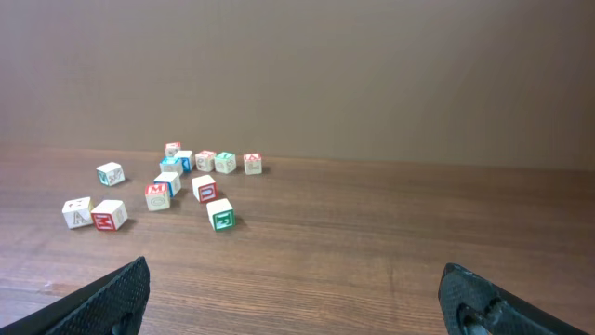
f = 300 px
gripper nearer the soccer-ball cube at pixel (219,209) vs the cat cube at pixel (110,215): soccer-ball cube
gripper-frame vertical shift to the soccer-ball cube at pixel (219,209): down by 15.3 cm
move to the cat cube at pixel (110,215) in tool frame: left by 25.2 cm; down by 15.7 cm; forward by 26.8 cm
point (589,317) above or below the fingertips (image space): below
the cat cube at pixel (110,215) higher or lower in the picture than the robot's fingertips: higher
